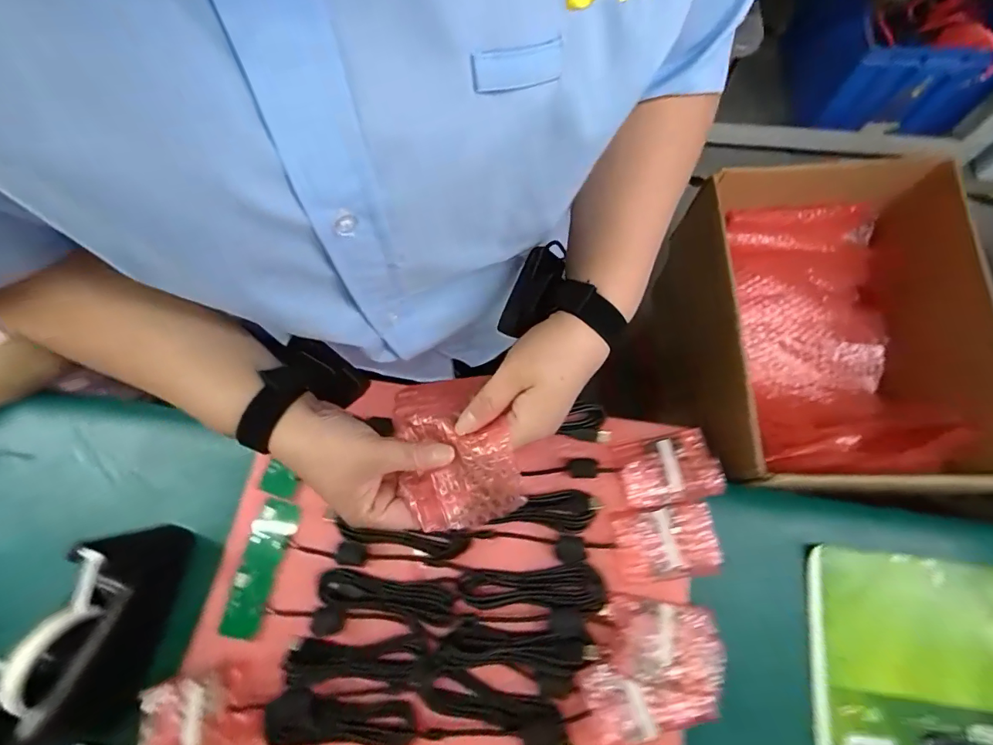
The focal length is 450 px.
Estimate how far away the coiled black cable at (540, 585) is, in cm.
46.5
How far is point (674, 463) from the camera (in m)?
0.47
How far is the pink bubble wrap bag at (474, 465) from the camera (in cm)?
32.4
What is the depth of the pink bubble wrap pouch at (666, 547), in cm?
46.6
